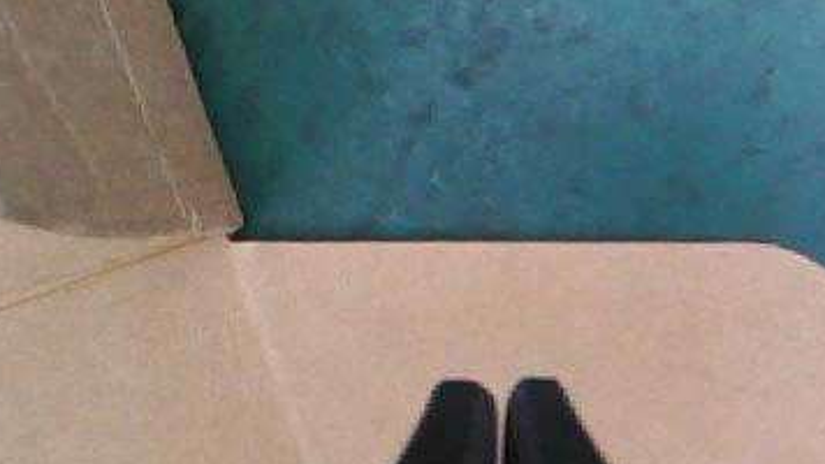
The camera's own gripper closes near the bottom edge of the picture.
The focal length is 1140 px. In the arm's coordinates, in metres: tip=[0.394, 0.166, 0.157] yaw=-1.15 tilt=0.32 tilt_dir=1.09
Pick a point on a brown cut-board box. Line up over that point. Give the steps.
Brown cut-board box: pixel (47, 460)
Spot straight below the gripper: (576, 305)
Gap right in the image ≈ -0.099 m
Gap up in the image ≈ -0.036 m
Image right, in the arm's axes = (cos(yaw), sin(yaw)) = (cos(-1.15), sin(-1.15)) = (0.408, -0.913)
Image up, in the arm's axes = (-sin(yaw), cos(yaw)) = (0.913, 0.408)
Move = gap right × image right + gap up × image up = -0.099 × (0.408, -0.913) + (-0.036) × (0.913, 0.408) = (-0.073, 0.076) m
Goal = tip + move = (0.394, 0.166) + (-0.073, 0.076) = (0.321, 0.242) m
Distance to move = √((-0.073)² + 0.076²) = 0.105 m
Lined up before moving (within 0.02 m)? 0.105 ≥ 0.02, so no
